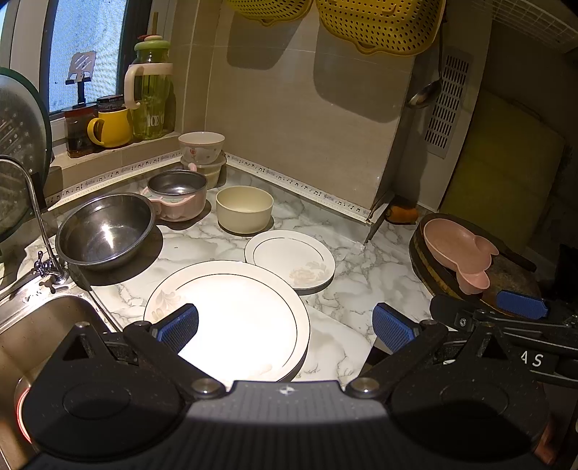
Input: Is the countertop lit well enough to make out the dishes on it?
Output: Yes, the countertop is well lit and the dishes on it are easy to see.
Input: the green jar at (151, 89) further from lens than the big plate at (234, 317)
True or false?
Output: true
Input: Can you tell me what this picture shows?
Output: It shows a kitchen counter beside a sink, with plates, bowls and other kitchenware on it and a black gripper in the foreground.
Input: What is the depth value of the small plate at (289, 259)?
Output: 0.476 meters
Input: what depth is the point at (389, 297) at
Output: 0.439 meters
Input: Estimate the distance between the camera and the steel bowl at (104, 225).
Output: 0.427 meters
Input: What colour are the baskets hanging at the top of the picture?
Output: Yellow
